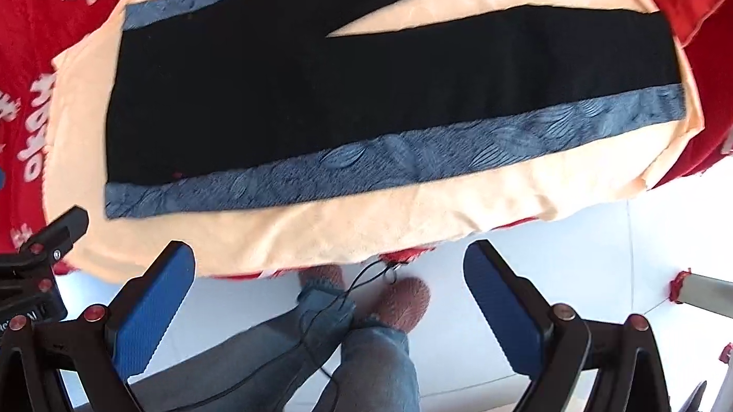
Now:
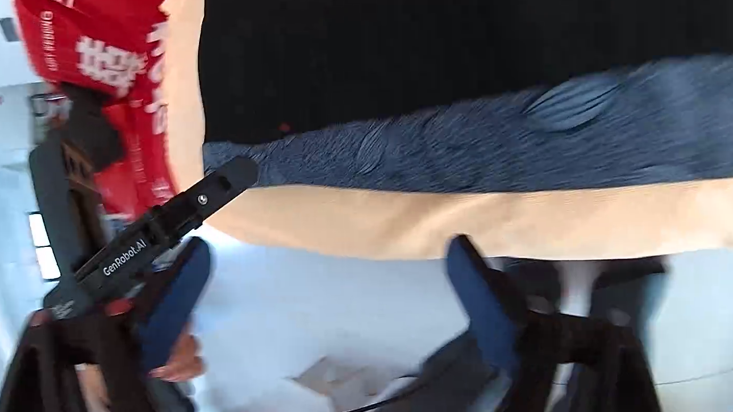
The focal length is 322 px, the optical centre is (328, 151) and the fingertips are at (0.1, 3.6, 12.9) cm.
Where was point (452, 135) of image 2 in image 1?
[286, 174]
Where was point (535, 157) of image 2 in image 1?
[328, 181]
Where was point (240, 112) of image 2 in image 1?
[143, 162]
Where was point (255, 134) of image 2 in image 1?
[153, 178]
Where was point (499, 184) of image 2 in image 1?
[310, 196]
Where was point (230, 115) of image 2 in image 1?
[134, 163]
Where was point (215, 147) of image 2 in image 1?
[117, 187]
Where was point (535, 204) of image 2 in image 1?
[330, 209]
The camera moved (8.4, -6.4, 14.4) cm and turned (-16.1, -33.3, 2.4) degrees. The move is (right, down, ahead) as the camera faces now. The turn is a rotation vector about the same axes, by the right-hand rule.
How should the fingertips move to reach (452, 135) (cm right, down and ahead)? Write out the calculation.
Match in image 1: (286, 174)
Lens distortion: small
With the camera's turn undone = (286, 174) rotated by (16.1, 33.3, -2.4) degrees = (486, 75)
Shift in y = 75 − 135 = -60 px
Pixels from centre = 75 − 151 = -76 px
Depth = (focal length × move down − pixels from centre × move ahead) ÷ shift = (322 × (-6.4) − (-76) × 14.4) ÷ (-60) = (-2060.8 − (-1094.4)) ÷ (-60) = -966.4 ÷ (-60) = 16.1 cm
Right of the camera ≈ 6.6 cm
Down from the camera ≈ -0.9 cm
From the fingertips = (right, down, depth) − fingertips = (6.6, -0.9, 16.1) − (0.1, 3.6, 12.9) = (6.5, -4.5, 3.2) cm
If I closed now, would that point be between the fingertips? no
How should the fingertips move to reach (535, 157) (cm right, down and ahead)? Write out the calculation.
Match in image 1: (328, 181)
Lens distortion: noticeable, but triangulation still works here
With the camera's turn undone = (328, 181) rotated by (16.1, 33.3, -2.4) degrees = (542, 79)
Shift in y = 79 − 157 = -78 px
Pixels from centre = 79 − 151 = -72 px
Depth = (focal length × move down − pixels from centre × move ahead) ÷ shift = (322 × (-6.4) − (-72) × 14.4) ÷ (-78) = (-2060.8 − (-1036.8)) ÷ (-78) = -1024 ÷ (-78) = 13.1 cm
Right of the camera ≈ 10.0 cm
Down from the camera ≈ 0.3 cm
From the fingertips = (right, down, depth) − fingertips = (10.0, 0.3, 13.1) − (0.1, 3.6, 12.9) = (9.9, -3.3, 0.2) cm
If I closed now, would that point be between the fingertips? no
